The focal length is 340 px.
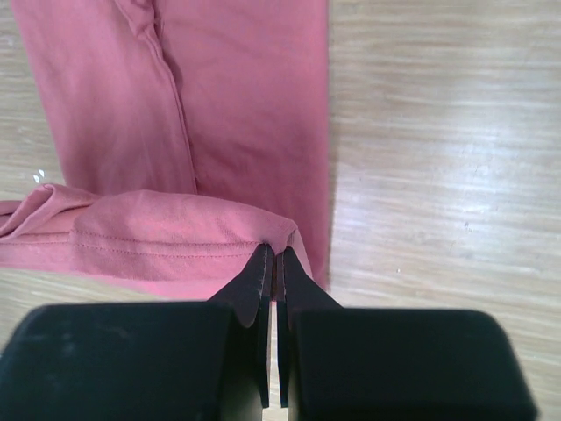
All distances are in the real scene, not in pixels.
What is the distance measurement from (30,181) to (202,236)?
265 mm

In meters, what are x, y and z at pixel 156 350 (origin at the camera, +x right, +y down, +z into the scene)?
(-0.012, 0.013, 0.032)

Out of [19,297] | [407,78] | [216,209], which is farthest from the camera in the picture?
[19,297]

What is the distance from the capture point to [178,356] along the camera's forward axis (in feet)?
0.103

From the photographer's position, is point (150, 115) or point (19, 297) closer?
point (150, 115)

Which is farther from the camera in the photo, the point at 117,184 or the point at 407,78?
the point at 117,184

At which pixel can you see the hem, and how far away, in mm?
(279, 239), 141 mm

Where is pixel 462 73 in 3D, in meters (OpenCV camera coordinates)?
(0.110, -0.083, 0.207)

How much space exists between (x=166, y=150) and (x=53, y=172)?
0.131m

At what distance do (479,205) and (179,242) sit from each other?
19.6cm

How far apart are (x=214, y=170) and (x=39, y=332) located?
9.58 inches

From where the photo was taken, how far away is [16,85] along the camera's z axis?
0.294 m

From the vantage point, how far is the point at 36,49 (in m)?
0.275

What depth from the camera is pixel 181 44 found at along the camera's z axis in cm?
24.4

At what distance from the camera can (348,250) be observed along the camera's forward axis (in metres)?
0.270

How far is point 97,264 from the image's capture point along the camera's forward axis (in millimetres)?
188

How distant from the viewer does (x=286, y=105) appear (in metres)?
0.241

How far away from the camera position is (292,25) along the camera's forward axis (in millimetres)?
221
